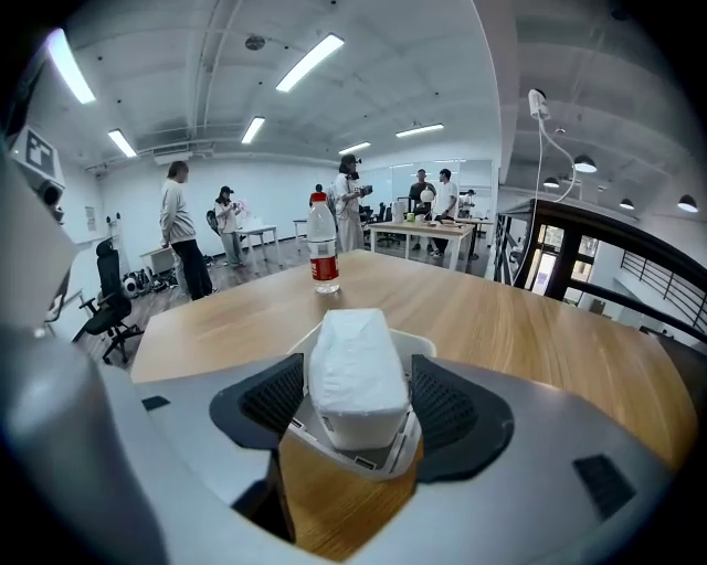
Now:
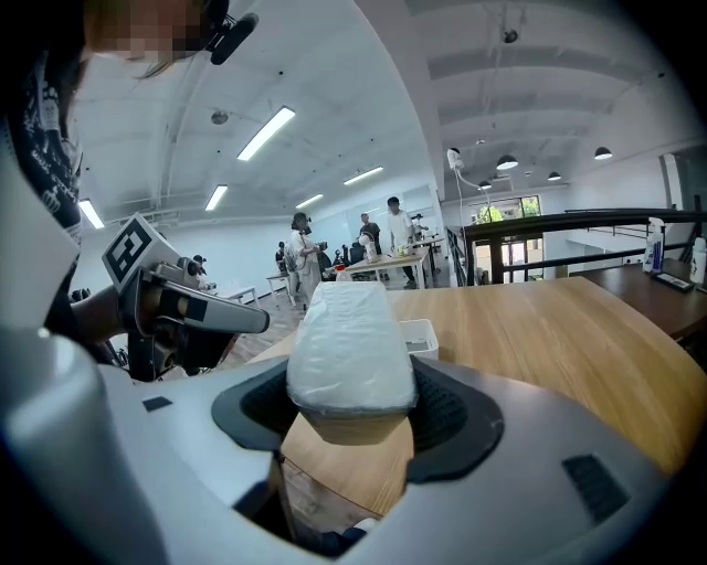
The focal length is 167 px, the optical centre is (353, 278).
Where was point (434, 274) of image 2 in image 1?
[470, 259]
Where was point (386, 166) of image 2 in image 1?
[447, 125]
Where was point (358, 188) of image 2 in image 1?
[411, 144]
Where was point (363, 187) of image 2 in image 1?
[417, 144]
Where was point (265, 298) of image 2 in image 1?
[287, 242]
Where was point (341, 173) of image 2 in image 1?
[396, 124]
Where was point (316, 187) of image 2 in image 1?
[365, 133]
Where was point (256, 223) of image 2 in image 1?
[294, 163]
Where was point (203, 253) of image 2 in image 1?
[233, 185]
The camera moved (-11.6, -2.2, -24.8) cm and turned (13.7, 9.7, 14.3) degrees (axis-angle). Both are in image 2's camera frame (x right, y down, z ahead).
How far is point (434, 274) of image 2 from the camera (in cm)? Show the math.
Match in image 1: (470, 259)
Lens distortion: too large to triangulate
Estimated depth ~ 347.1 cm
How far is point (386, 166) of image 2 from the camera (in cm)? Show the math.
Match in image 1: (447, 125)
Lens distortion: too large to triangulate
Estimated depth ~ 472.2 cm
